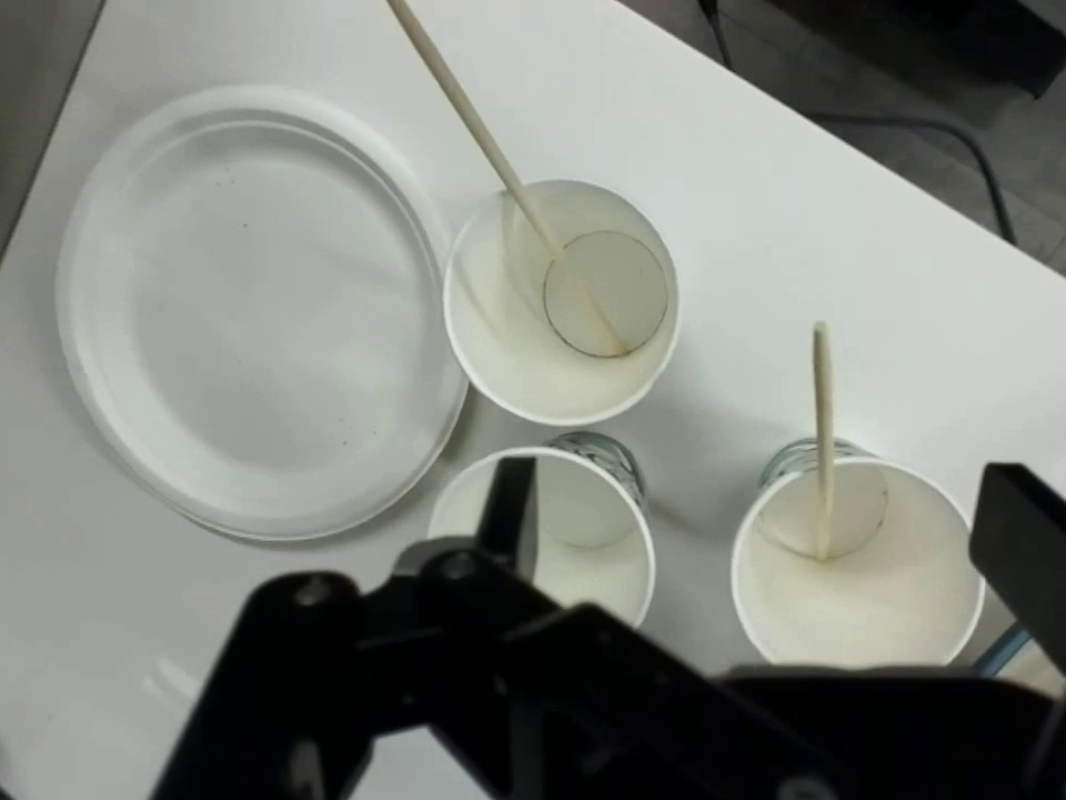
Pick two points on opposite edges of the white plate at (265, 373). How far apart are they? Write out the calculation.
Real size ≈ 22.6 cm
Opposite edges: (225, 88), (288, 539)
Apparent size = √((288 − 225)² + (539 − 88)²) = 455 px
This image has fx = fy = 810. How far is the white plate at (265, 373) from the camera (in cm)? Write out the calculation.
Depth = focal length × real size ÷ apparent size = 810 × 22.6 ÷ 455 = 40.2 cm
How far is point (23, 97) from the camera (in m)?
0.407
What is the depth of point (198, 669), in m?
0.472
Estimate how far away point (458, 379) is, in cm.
39.5
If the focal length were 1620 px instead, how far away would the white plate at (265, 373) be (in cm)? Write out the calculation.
Depth = focal length × real size ÷ apparent size = 1620 × 22.6 ÷ 455 = 80.5 cm
